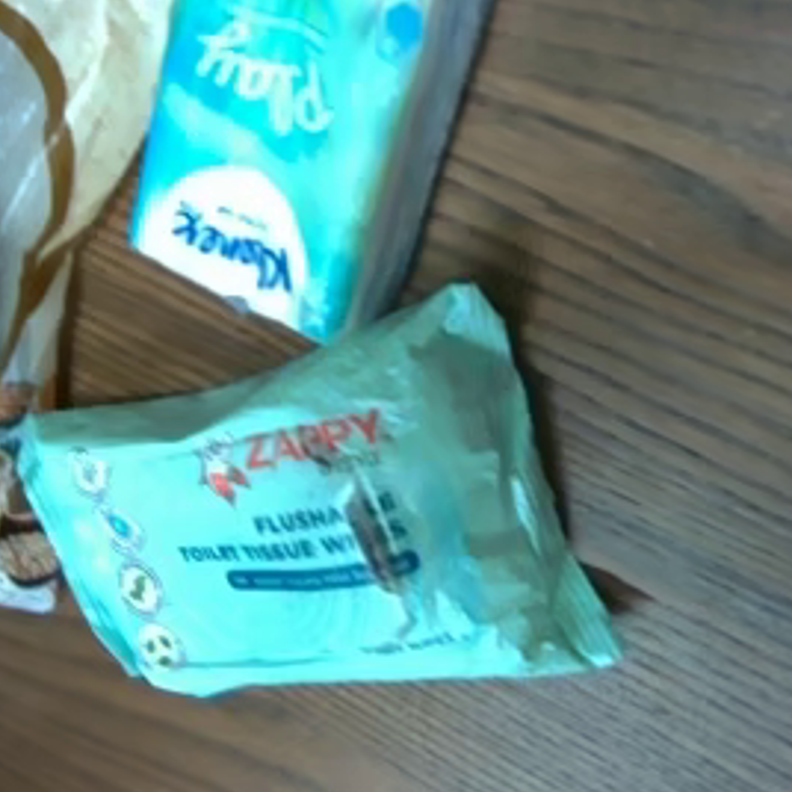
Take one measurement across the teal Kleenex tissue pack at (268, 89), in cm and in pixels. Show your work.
True size ~ 5.1 cm
Endpoints: (167, 57), (440, 145)
Size in the image = sqrt((440 - 167)**2 + (145 - 57)**2) = 287 px
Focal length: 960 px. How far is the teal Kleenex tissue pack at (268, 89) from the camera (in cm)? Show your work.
Distance = focal length * true size / size in the image = 960 * 5.1 / 287 = 17.1 cm
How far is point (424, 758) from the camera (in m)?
0.228
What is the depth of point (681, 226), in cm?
16.8
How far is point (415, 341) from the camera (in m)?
0.173
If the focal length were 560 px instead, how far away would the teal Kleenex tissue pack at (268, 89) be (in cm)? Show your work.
Distance = focal length * true size / size in the image = 560 * 5.1 / 287 = 10.0 cm
